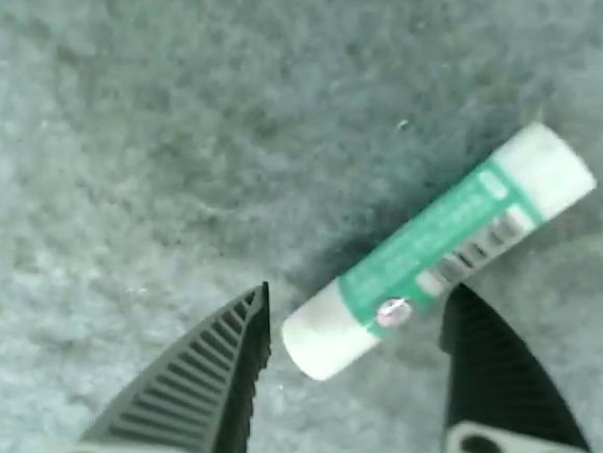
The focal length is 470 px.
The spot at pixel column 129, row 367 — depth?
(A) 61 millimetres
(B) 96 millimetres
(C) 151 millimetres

C

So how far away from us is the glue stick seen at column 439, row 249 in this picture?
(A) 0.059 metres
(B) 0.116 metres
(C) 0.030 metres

B

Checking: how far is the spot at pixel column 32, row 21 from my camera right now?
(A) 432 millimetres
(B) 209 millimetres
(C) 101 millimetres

C

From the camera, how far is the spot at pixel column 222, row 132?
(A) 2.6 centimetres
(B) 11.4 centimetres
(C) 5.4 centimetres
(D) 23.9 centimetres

B

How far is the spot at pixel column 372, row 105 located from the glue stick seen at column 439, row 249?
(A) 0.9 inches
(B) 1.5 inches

B

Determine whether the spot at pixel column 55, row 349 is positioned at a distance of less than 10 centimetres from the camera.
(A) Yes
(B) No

B

